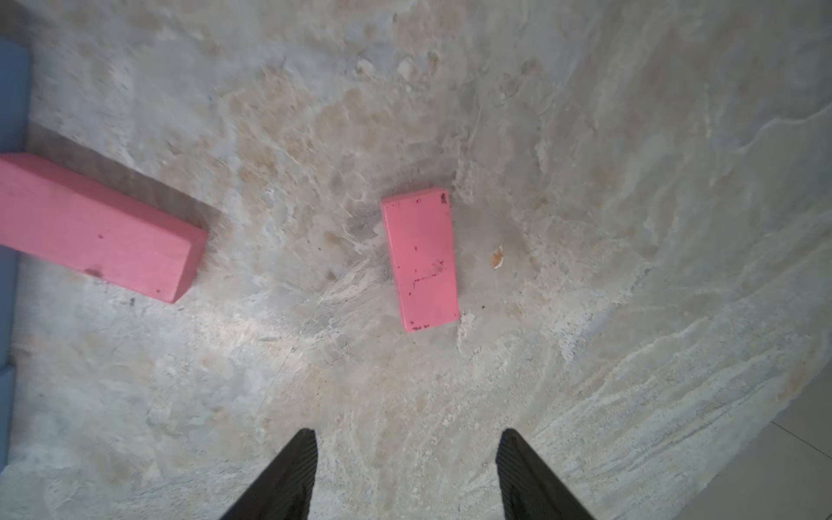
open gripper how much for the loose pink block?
0.029m
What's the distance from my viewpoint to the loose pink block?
0.133m
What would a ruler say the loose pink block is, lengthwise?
0.062m
